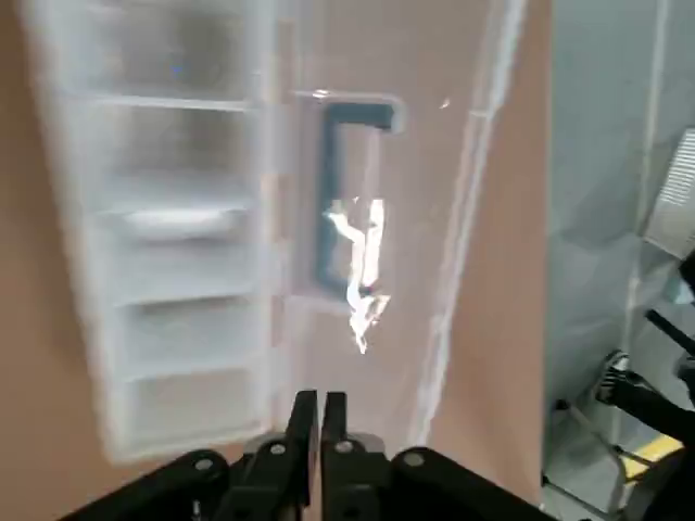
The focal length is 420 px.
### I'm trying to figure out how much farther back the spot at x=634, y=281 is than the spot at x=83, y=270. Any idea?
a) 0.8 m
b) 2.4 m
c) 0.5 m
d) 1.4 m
d)

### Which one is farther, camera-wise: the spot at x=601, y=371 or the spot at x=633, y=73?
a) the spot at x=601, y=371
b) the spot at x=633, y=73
a)

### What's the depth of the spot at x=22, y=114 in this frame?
0.3 m

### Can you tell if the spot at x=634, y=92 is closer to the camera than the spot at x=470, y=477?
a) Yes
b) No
b)

